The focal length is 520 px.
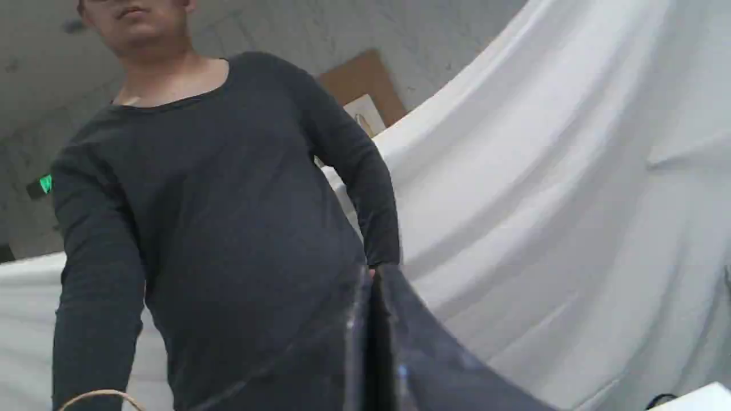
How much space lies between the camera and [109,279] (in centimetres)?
64.1

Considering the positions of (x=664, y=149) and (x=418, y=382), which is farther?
(x=664, y=149)

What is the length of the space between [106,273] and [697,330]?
1.205 m

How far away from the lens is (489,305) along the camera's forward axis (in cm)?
116.8

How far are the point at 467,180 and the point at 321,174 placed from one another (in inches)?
14.58

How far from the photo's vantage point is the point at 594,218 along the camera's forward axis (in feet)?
3.763

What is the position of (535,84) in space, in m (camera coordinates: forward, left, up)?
(1.110, -0.351, 0.198)

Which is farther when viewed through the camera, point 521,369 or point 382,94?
point 382,94

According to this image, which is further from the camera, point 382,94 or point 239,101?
point 382,94

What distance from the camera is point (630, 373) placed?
3.937 ft

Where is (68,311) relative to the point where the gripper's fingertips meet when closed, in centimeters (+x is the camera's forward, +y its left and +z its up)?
(48.3, 34.7, -12.4)

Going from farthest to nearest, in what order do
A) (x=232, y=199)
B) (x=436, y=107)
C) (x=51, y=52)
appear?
1. (x=51, y=52)
2. (x=436, y=107)
3. (x=232, y=199)

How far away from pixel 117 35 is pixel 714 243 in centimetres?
124.1

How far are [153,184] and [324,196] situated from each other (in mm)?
261

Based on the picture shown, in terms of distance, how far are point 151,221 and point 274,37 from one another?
376.6 cm

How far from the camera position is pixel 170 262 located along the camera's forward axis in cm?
74.3

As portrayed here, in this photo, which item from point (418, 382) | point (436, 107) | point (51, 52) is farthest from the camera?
point (51, 52)

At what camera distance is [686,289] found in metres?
1.170

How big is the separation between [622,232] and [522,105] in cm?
36.3

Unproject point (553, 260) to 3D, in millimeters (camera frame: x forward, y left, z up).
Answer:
(1153, -402, -182)

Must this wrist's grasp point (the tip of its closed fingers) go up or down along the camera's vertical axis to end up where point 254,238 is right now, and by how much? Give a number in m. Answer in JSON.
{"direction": "down", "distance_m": 0.059}

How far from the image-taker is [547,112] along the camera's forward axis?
1102 millimetres

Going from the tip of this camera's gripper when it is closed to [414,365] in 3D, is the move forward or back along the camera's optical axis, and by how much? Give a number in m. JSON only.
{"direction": "back", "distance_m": 0.047}

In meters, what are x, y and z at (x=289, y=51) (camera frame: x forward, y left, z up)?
(4.278, 0.658, 1.037)

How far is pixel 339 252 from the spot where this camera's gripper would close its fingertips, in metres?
0.713

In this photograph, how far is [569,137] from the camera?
43.64 inches

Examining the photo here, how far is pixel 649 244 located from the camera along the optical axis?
1158 millimetres
